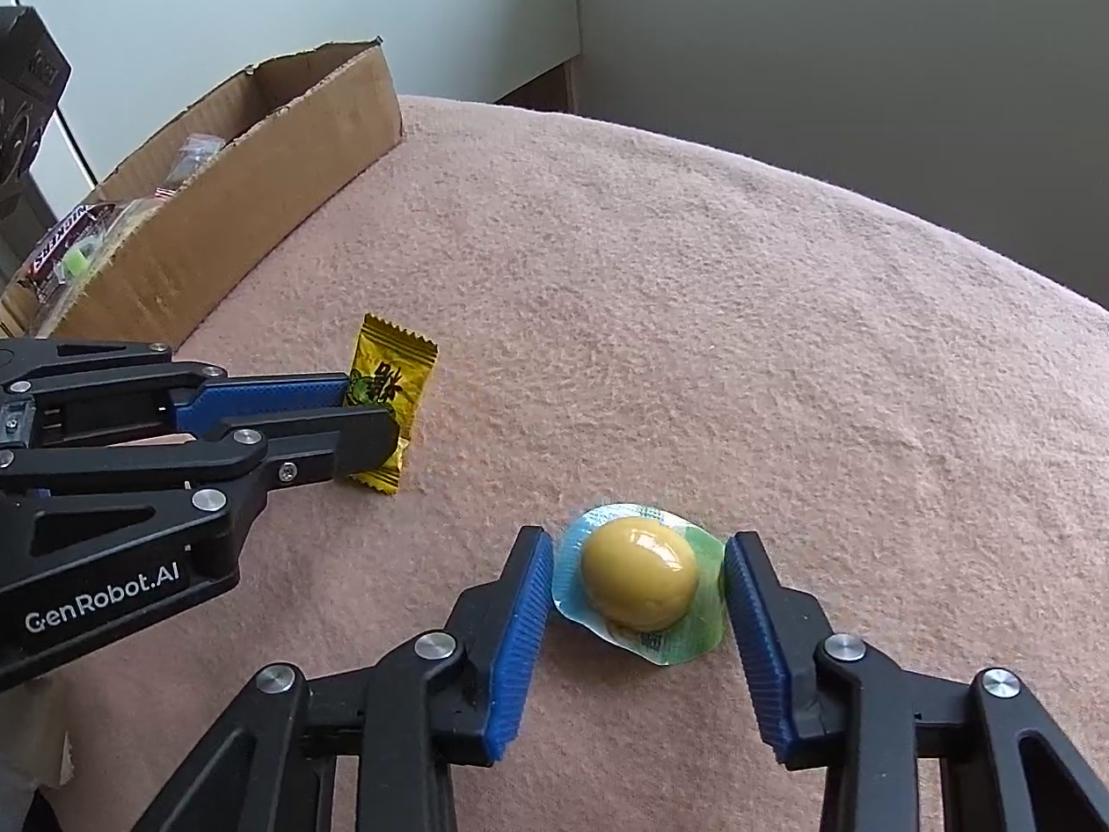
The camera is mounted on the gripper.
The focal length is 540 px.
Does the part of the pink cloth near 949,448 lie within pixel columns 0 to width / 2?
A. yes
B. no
B.
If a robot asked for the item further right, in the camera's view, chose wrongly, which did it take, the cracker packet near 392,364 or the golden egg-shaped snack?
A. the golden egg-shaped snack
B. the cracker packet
B.
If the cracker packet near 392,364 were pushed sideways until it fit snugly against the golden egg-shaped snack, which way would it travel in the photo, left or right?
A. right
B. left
A.
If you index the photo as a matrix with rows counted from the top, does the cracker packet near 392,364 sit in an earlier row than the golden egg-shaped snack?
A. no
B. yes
B.
